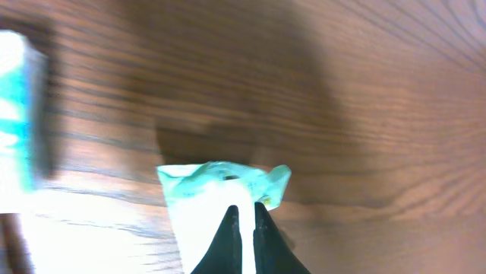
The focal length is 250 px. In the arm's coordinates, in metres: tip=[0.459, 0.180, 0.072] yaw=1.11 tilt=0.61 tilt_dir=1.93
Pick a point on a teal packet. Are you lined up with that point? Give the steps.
Teal packet: pixel (206, 186)
Where the gripper would land if lowered straight down: (196, 193)
Offset right in the picture ~ 0.006 m
Offset up in the picture ~ 0.004 m
Picture right, in the arm's axes = (cos(yaw), sin(yaw)) = (cos(1.11), sin(1.11)) = (0.445, 0.896)
Picture up, in the arm's axes = (-sin(yaw), cos(yaw)) = (-0.896, 0.445)
Move = offset right * picture right + offset up * picture up = 0.006 * (0.445, 0.896) + 0.004 * (-0.896, 0.445) = (-0.001, 0.007) m
Goal = tip + move = (0.459, 0.180) + (-0.001, 0.007) = (0.458, 0.187) m
Length of the move = sqrt((-0.001)**2 + 0.007**2) = 0.007 m
Lined up (within 0.02 m)? 0.007 < 0.02, so yes
